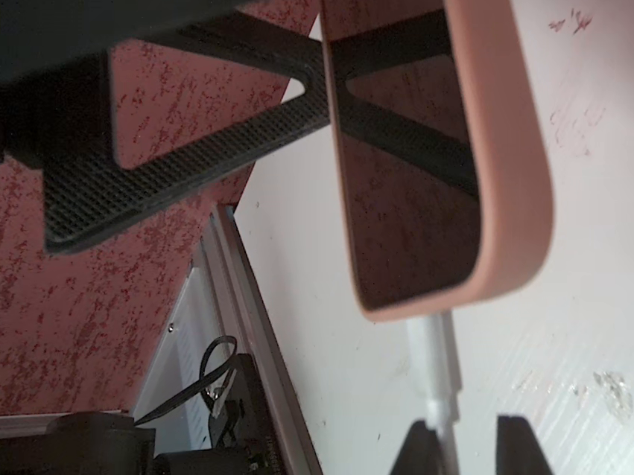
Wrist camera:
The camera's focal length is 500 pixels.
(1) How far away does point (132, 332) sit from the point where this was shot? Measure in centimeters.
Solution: The camera is 69.5 cm from point (132, 332).
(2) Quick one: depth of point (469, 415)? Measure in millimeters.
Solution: Looks like 231 mm.
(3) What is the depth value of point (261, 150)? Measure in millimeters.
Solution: 138 mm or so.
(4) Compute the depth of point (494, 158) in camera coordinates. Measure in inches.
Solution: Its depth is about 2.4 in.
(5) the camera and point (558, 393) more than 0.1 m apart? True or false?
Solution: True.
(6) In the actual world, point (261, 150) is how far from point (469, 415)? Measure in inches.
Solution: Just about 6.3 in.
